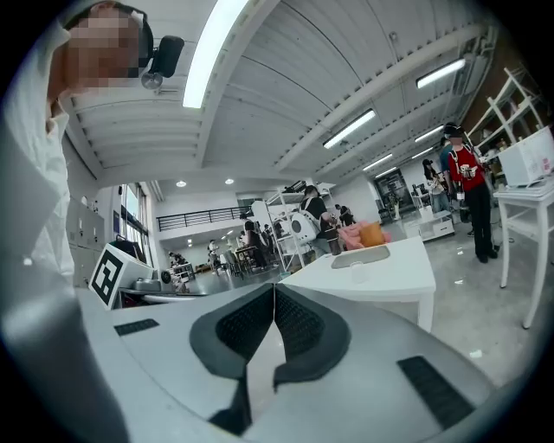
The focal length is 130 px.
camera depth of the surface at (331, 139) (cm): 231
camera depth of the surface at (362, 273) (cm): 48
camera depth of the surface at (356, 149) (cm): 339
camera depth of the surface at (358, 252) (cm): 87
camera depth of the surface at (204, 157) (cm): 235
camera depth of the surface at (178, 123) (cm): 138
